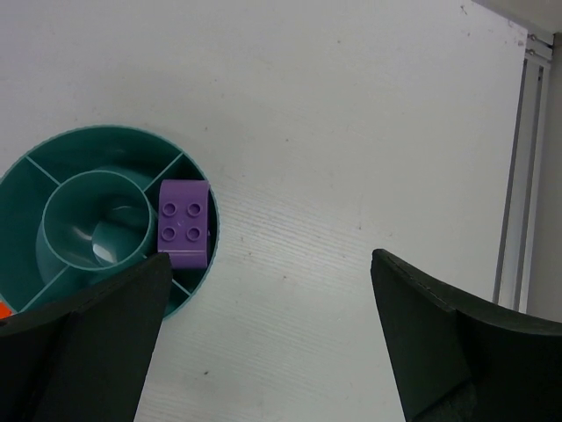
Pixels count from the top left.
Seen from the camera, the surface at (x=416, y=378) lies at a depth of 9.9 cm.
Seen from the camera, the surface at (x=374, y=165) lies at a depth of 39.7 cm.
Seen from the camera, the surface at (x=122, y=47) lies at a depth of 36.0 cm.
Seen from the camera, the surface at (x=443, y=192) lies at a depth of 41.0 cm.
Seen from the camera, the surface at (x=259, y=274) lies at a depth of 34.0 cm.
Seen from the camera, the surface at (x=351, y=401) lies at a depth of 33.2 cm.
